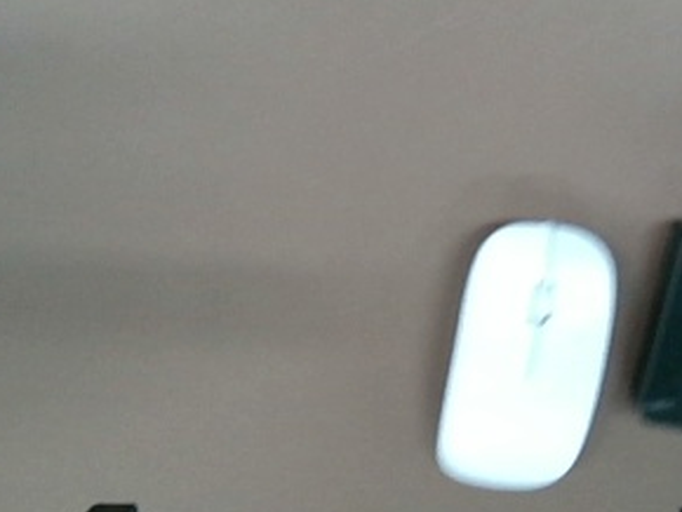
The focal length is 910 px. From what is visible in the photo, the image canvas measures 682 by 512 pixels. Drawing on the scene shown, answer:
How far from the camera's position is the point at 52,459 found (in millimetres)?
397

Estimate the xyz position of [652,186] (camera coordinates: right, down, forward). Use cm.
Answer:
(12.1, -2.7, 34.1)

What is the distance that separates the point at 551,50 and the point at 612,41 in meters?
0.023

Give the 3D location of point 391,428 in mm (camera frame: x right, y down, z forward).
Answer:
(22, 71, 381)

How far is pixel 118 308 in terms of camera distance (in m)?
0.374

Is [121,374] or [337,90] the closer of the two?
[337,90]

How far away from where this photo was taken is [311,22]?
334 millimetres

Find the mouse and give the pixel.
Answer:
(527, 384)

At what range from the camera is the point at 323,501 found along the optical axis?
39.4 centimetres

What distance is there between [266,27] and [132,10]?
0.048 metres

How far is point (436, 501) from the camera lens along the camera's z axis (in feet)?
1.280

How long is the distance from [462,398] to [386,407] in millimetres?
41

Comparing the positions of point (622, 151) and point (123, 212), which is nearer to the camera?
point (622, 151)

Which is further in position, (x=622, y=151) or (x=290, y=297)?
(x=290, y=297)

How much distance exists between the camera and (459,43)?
0.331 meters

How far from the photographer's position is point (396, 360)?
0.371m

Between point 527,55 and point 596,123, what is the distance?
3.7cm

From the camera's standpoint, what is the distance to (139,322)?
37.5cm
